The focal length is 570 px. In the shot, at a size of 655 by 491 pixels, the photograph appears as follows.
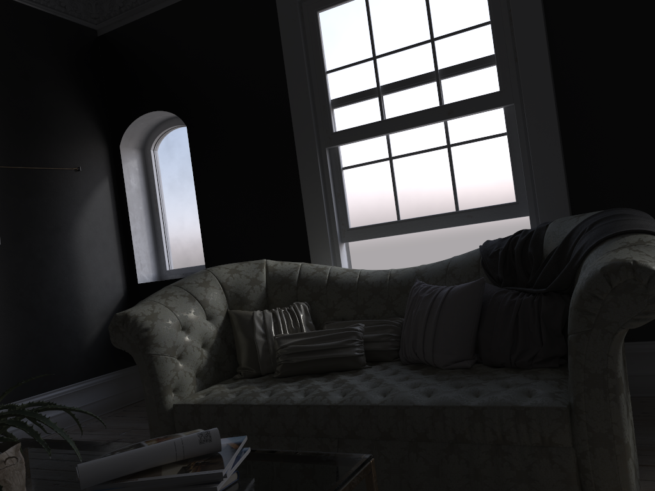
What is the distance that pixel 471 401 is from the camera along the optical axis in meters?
2.31

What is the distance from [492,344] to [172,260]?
12.1 feet

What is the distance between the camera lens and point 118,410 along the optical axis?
498 cm

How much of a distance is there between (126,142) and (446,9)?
10.5 ft

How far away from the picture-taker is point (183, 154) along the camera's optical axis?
5437 mm

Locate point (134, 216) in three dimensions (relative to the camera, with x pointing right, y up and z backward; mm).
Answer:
(-1838, 386, -5406)

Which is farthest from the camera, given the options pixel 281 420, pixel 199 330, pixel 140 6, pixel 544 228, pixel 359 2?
pixel 140 6

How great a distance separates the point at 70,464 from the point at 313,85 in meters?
3.23

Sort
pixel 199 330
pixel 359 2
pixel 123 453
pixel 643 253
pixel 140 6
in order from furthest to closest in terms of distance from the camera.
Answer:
pixel 140 6 → pixel 359 2 → pixel 199 330 → pixel 643 253 → pixel 123 453

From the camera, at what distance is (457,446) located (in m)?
2.31

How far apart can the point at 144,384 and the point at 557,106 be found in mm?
2992

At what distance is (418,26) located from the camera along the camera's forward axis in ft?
12.7

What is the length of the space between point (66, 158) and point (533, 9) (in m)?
3.87

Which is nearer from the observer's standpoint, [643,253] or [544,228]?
[643,253]

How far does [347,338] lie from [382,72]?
1972mm

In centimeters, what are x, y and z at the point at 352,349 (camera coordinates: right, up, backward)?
(14, -51, -312)

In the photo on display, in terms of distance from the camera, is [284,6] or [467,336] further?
[284,6]

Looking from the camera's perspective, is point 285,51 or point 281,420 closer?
point 281,420

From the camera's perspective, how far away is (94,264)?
16.6 ft

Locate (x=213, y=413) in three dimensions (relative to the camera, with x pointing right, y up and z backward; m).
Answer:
(-0.58, -0.80, -2.90)

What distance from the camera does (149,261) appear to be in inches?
217

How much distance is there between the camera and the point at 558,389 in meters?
2.30

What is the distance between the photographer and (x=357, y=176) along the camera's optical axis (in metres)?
4.21
